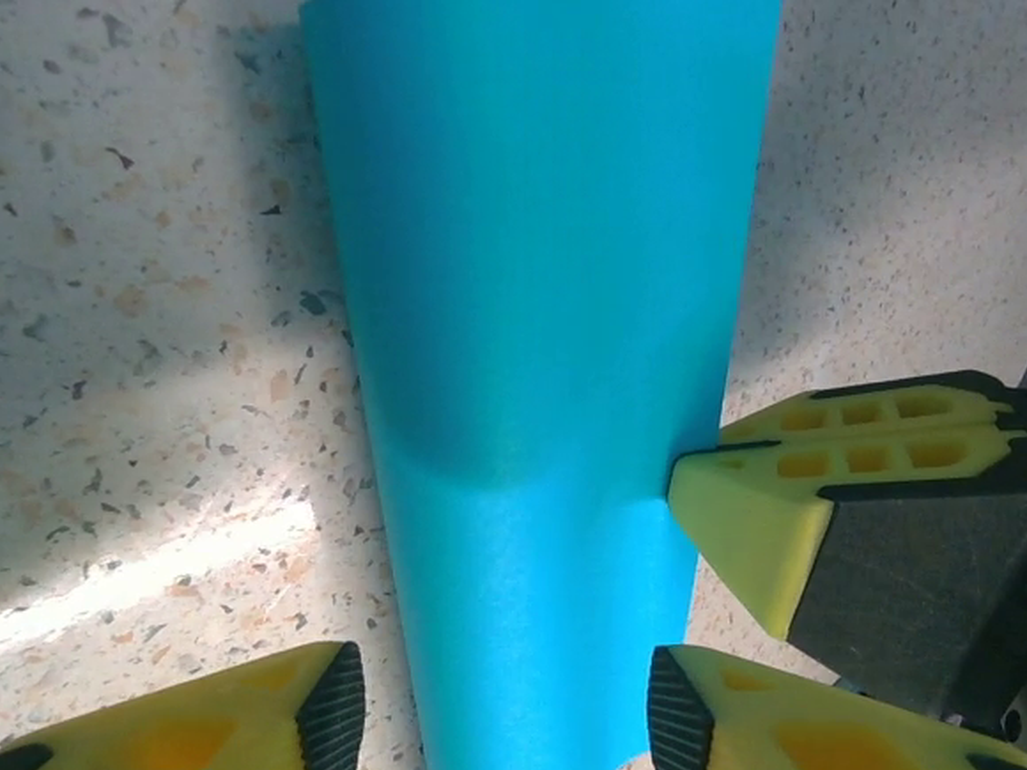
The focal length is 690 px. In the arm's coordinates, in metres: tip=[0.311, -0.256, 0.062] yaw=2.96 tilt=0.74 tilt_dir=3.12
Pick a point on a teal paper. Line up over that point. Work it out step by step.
Teal paper: pixel (540, 160)
Spot straight below the gripper: (322, 532)
Error right in the picture ≈ 0.027 m
Error up in the picture ≈ 0.065 m
Picture right, in the arm's axes = (cos(yaw), sin(yaw)) = (cos(2.96), sin(2.96)) = (-0.984, 0.181)
Picture up, in the arm's axes = (-sin(yaw), cos(yaw)) = (-0.181, -0.984)
Move = error right × picture right + error up × picture up = 0.027 × (-0.984, 0.181) + 0.065 × (-0.181, -0.984) = (-0.038, -0.059) m
New position = tip + move = (0.311, -0.256) + (-0.038, -0.059) = (0.273, -0.315) m
Length of the move = √((-0.038)² + (-0.059)²) = 0.070 m
Lined up already (within 0.02 m)? 0.070 ≥ 0.02, so no
